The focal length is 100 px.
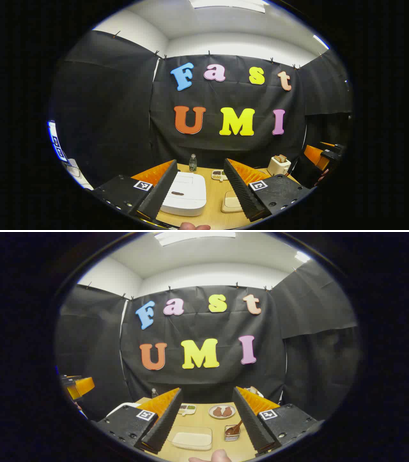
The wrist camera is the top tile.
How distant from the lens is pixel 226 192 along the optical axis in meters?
0.448

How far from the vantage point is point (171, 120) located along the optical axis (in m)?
0.972

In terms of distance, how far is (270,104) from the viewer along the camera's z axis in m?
0.858

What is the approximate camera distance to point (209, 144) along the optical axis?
923mm

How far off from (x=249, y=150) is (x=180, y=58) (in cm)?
134.8

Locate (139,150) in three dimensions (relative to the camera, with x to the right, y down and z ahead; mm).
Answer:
(-626, 379, 793)

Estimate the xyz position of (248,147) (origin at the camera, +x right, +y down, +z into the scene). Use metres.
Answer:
(0.428, 0.342, 0.877)

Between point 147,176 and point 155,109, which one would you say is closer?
point 147,176

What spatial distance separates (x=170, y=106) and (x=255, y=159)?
104.6 cm

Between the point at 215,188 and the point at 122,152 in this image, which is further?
the point at 122,152

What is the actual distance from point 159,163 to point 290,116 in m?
1.531

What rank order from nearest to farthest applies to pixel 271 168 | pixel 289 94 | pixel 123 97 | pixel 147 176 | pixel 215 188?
pixel 147 176 → pixel 215 188 → pixel 271 168 → pixel 123 97 → pixel 289 94

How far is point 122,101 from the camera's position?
65.0cm

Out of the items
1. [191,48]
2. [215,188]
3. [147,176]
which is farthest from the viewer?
[191,48]

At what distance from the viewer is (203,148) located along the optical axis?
92.2 centimetres

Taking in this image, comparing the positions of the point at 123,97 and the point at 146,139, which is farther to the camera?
the point at 146,139

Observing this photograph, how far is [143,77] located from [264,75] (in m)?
1.257

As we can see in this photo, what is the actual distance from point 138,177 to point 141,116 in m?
0.940

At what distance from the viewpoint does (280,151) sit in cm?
76.4

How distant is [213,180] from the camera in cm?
59.5

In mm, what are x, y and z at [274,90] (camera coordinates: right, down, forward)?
(721, -308, 841)

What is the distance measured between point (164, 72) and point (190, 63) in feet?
1.030

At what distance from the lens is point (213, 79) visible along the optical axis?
3.115 ft
